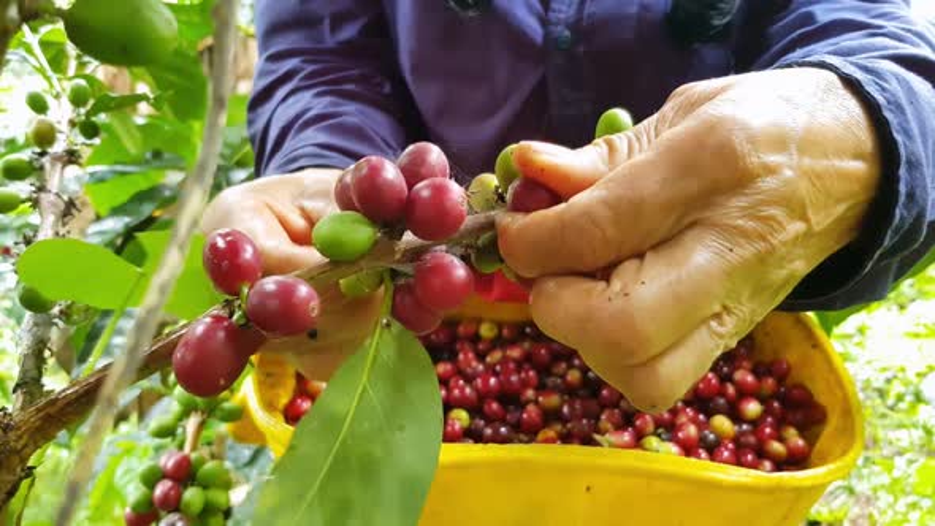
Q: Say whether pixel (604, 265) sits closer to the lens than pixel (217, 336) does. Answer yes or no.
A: No
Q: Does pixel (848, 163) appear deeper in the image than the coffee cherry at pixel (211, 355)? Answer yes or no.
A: Yes
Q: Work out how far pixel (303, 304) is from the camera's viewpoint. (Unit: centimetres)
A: Around 20.3 cm
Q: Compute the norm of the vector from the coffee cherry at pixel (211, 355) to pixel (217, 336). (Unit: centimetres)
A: Around 0.4 cm
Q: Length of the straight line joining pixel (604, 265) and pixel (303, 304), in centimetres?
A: Around 8.6 cm
